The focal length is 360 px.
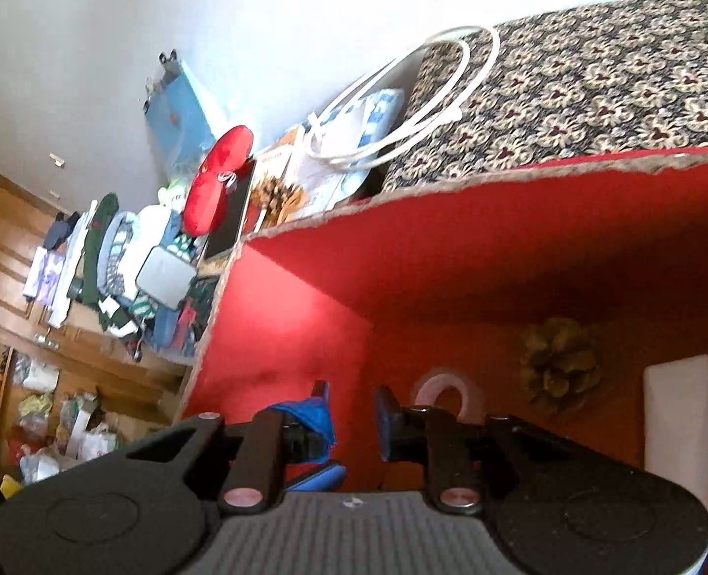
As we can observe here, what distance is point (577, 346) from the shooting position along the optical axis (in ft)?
0.476

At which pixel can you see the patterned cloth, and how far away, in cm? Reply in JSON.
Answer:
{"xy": [602, 78], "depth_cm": 23.3}

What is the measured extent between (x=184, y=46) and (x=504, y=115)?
0.588 m

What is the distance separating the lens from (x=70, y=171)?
113.8 cm

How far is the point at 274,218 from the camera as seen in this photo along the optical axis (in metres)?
0.477

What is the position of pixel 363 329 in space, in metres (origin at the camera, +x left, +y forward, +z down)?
(-0.007, 0.274, 0.031)

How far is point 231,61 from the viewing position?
55.0 centimetres

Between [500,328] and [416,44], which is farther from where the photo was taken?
[416,44]

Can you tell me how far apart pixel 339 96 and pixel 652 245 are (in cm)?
53.1

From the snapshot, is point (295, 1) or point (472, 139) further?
point (295, 1)

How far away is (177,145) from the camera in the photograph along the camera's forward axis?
26.44 inches

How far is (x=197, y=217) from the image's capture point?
1.746 ft

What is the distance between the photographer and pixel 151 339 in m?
0.637

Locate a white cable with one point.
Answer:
(404,102)

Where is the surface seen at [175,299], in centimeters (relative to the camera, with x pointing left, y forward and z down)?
(24.1, 45.6, 1.4)

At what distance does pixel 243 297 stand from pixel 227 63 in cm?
57.5

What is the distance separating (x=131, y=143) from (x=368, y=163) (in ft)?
2.827

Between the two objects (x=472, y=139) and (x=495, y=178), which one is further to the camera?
(x=472, y=139)

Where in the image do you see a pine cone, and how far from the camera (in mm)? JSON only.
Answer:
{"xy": [560, 369], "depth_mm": 145}

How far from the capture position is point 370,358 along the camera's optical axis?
0.885 ft
